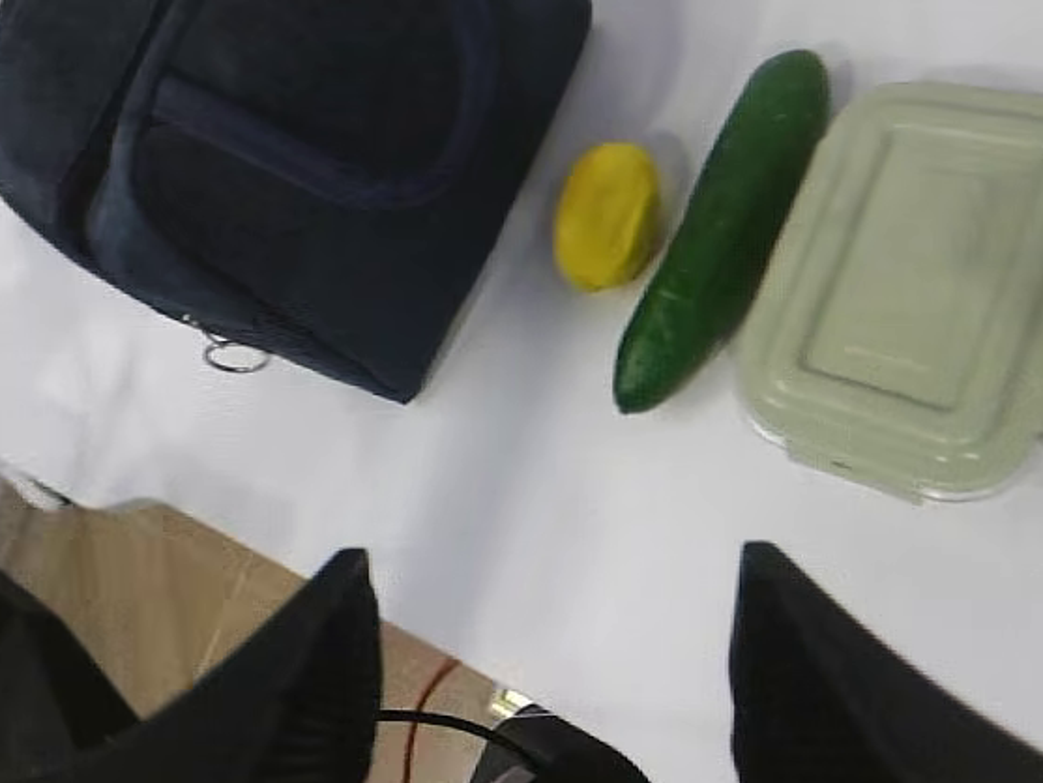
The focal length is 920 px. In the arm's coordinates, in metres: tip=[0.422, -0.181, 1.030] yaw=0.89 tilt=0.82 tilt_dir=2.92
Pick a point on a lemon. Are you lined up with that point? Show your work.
Lemon: pixel (603, 214)
Going straight down, the gripper lands at: (835, 658)
Gap right in the picture ~ -0.075 m
Gap up in the picture ~ 0.188 m
Picture right, in the arm's axes = (cos(yaw), sin(yaw)) = (cos(0.89), sin(0.89)) = (0.629, 0.777)
Picture up, in the arm's axes = (-sin(yaw), cos(yaw)) = (-0.777, 0.629)
Move = gap right * picture right + gap up * picture up = -0.075 * (0.629, 0.777) + 0.188 * (-0.777, 0.629) = (-0.193, 0.060) m
Target = tip + move = (0.422, -0.181) + (-0.193, 0.060) = (0.229, -0.121) m
Distance to move = sqrt((-0.193)**2 + 0.060**2) = 0.202 m
Lined up (within 0.02 m)? 0.202 >= 0.02, so no
